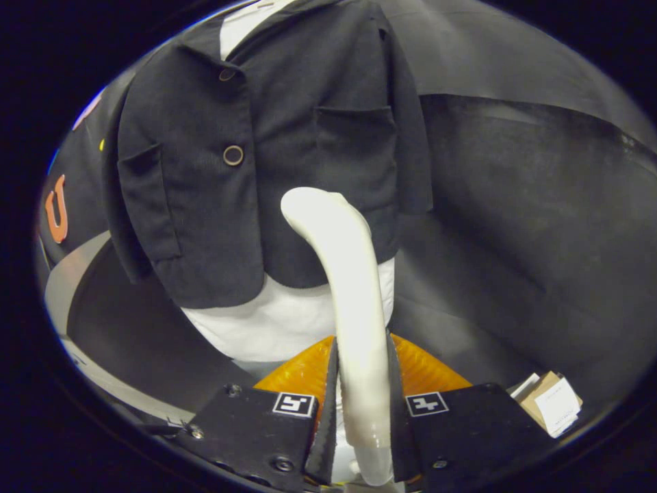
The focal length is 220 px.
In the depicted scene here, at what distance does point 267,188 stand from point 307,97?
123mm

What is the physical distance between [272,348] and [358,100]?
41.0cm

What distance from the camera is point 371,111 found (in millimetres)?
198

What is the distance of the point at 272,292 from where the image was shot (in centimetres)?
26.4

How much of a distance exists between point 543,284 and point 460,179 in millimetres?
299

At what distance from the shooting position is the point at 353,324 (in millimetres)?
118

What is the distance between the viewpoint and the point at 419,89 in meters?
0.310

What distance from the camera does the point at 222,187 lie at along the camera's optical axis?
20.0cm

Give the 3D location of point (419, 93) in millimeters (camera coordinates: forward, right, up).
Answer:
(322, 171, 376)

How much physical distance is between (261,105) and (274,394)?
26.4 centimetres

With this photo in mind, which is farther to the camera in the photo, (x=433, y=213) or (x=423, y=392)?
(x=433, y=213)

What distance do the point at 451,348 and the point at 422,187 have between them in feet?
2.027

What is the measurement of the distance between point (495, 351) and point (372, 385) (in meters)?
0.589

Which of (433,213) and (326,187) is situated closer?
(326,187)

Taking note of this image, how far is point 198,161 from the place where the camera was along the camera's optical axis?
0.183 metres

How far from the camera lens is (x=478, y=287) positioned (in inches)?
16.84

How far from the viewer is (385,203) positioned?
0.847ft

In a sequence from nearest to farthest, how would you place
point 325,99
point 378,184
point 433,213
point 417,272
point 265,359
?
point 325,99
point 378,184
point 265,359
point 433,213
point 417,272

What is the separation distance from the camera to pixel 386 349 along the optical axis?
0.368ft

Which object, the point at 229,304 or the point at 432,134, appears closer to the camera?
the point at 229,304

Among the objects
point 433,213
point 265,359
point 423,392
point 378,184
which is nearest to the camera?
point 423,392

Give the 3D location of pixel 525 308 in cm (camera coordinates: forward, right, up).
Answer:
(30.8, 41.2, -15.5)

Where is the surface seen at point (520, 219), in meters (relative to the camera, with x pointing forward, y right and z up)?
(0.276, 0.333, 0.058)
